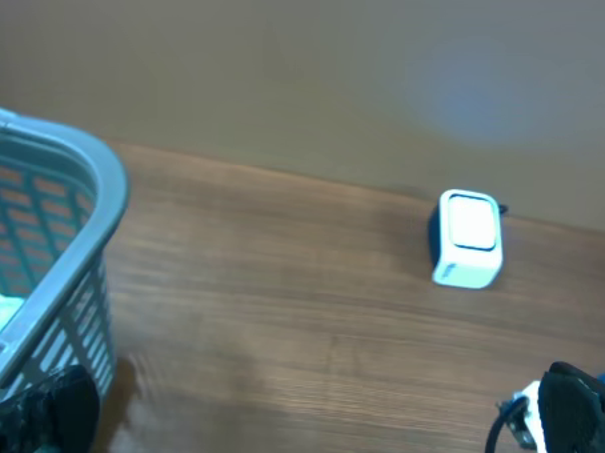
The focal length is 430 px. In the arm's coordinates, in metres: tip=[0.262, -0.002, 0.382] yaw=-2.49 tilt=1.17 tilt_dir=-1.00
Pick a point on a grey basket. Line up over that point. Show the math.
Grey basket: pixel (9, 183)
Where the gripper would land: below the picture
Offset right in the picture ≈ -0.212 m
Offset up in the picture ≈ 0.209 m
Picture right, in the arm's axes = (cos(yaw), sin(yaw)) = (cos(-2.49), sin(-2.49)) = (-0.795, -0.606)
Picture up, in the arm's axes = (-sin(yaw), cos(yaw)) = (0.606, -0.795)
Move = offset right × picture right + offset up × picture up = -0.212 × (-0.795, -0.606) + 0.209 × (0.606, -0.795) = (0.295, -0.038) m
Target = tip + move = (0.262, -0.002) + (0.295, -0.038) = (0.557, -0.040) m
Distance to move = √(0.295² + (-0.038)²) = 0.297 m
Lined up before the move (within 0.02 m)? 0.297 ≥ 0.02, so no
